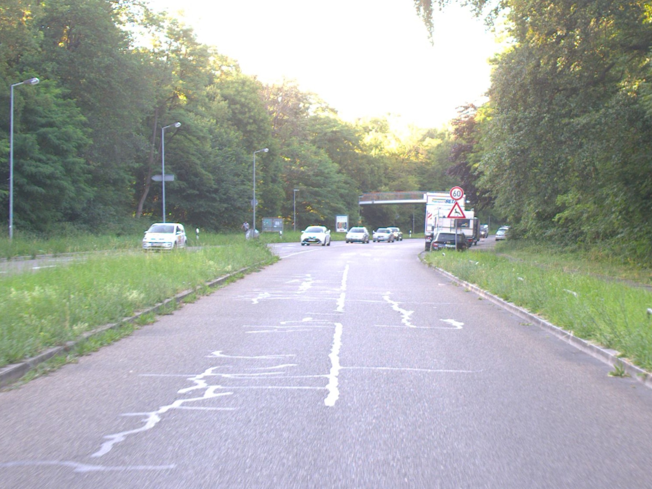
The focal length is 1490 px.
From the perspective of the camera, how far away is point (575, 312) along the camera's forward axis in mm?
21413

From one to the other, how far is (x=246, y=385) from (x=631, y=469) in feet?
16.8

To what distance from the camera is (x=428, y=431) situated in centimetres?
1086

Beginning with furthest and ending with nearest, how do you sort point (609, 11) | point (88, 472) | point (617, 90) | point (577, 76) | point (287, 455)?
point (577, 76) > point (617, 90) > point (609, 11) > point (287, 455) > point (88, 472)

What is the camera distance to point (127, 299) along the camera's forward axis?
862 inches

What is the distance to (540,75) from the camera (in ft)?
135

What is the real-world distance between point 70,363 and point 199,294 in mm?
12550

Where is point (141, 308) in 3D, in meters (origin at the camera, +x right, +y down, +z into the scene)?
(-2.72, 0.94, 21.97)

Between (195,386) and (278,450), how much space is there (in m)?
3.81

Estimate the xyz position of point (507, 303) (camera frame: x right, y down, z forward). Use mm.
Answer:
(3522, 1141, 28937)

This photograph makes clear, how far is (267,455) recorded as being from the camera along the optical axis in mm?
9738

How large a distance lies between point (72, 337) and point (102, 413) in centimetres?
561

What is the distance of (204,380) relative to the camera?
14106 mm

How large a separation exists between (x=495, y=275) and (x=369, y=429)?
74.1 feet

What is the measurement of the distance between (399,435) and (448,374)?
4.57m

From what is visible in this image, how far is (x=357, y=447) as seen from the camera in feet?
32.6

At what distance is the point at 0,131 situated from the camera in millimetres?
77107

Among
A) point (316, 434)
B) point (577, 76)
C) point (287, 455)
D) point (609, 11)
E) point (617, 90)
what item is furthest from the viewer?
point (577, 76)

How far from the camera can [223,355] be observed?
16.7 metres

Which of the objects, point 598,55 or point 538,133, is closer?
point 598,55

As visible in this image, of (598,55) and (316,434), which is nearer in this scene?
(316,434)

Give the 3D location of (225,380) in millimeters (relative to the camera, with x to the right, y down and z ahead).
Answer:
(-958, 1280, 14148)

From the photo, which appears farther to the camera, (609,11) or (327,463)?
(609,11)
